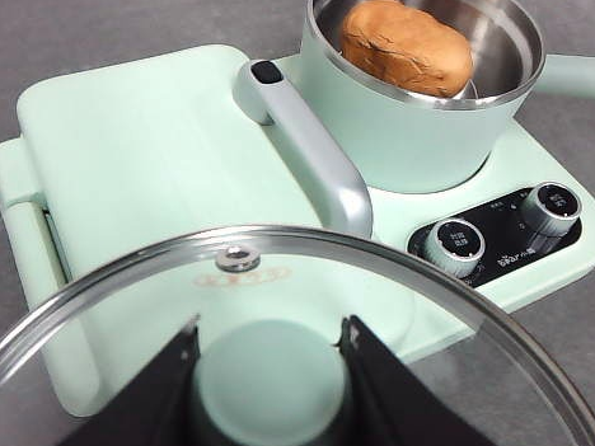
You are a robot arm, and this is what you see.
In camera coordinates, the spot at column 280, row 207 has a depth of 34.1 cm.
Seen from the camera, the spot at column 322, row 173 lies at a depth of 31.8 cm.
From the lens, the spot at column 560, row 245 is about 39.2 cm away.
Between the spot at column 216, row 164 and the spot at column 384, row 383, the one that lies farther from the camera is the spot at column 216, row 164.
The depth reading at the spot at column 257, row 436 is 9.2 cm.
